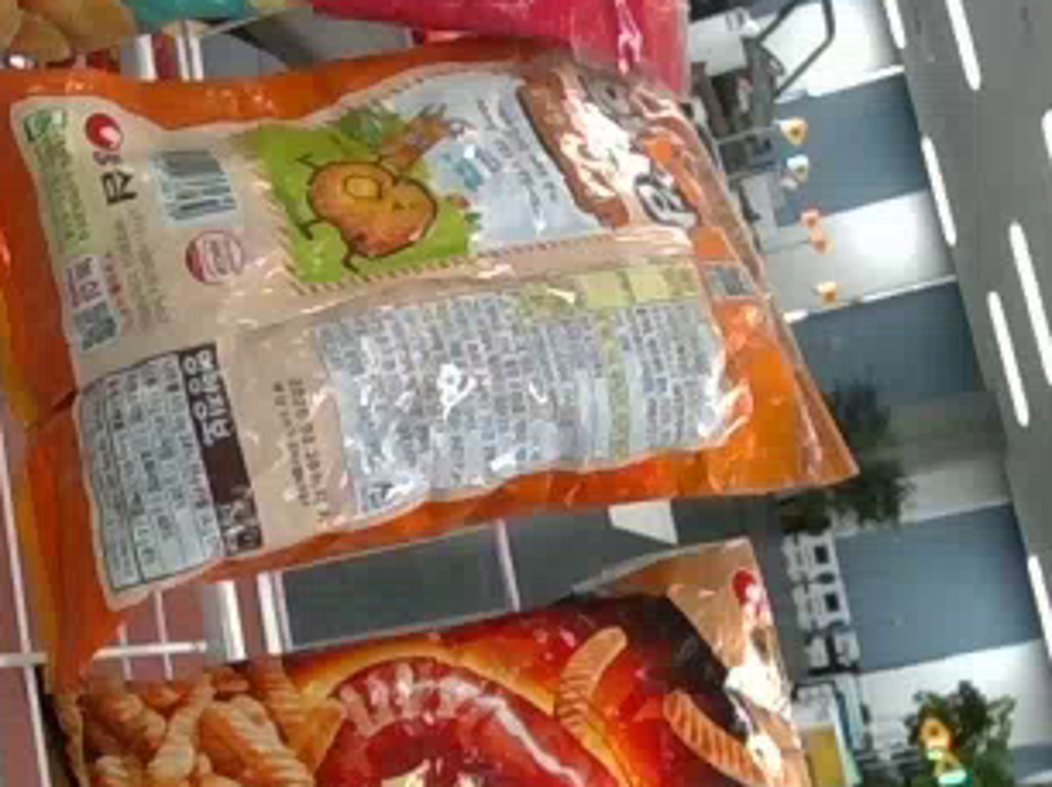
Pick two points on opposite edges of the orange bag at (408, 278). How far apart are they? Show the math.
Physical size ≈ 21.6 cm
Edges: (11, 382), (726, 195)
Apparent size = √((726 - 11)² + (382 - 195)²) = 739 px
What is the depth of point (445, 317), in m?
0.353
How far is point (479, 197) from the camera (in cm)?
36.9
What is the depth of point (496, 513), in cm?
36.7
